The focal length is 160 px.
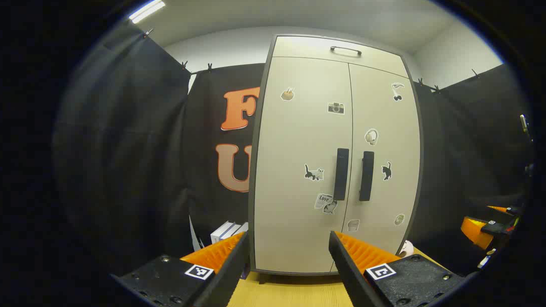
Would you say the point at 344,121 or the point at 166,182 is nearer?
the point at 344,121

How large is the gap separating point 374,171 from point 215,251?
1.413 feet

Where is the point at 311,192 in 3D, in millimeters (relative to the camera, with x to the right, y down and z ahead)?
(103, 119, 411)

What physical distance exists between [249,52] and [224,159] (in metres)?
0.97

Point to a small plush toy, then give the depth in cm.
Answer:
[406,248], 41.0 cm

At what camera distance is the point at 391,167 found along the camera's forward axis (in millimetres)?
370

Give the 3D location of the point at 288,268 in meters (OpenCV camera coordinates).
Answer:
(0.040, 0.437, 0.411)

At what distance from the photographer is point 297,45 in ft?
1.47

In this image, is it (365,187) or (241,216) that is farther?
(241,216)

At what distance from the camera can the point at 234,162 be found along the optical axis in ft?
3.23

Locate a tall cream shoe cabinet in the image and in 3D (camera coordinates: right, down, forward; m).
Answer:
[302,139], at (0.078, -0.041, 0.422)

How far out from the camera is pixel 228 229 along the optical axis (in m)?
0.58

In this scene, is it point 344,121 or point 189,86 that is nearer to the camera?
point 344,121

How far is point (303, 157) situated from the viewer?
0.42 metres

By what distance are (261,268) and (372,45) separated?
1.05 m

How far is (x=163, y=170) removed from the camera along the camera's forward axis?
0.83 metres

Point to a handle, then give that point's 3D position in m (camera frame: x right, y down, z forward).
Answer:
[345,49], at (0.248, -0.433, 0.425)

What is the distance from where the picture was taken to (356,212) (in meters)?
0.38

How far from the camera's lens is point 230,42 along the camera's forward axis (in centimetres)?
108.7

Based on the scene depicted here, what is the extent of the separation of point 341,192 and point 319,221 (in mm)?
120
